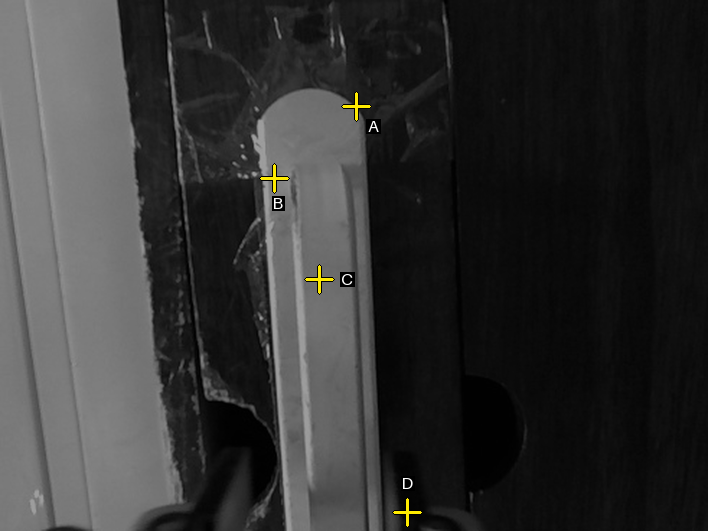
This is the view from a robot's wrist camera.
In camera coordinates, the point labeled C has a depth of 5.9 in.
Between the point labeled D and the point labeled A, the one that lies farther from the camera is the point labeled A.
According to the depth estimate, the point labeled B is 6.3 in from the camera.
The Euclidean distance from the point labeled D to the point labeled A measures 4.4 in.
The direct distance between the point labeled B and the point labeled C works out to 1.3 in.
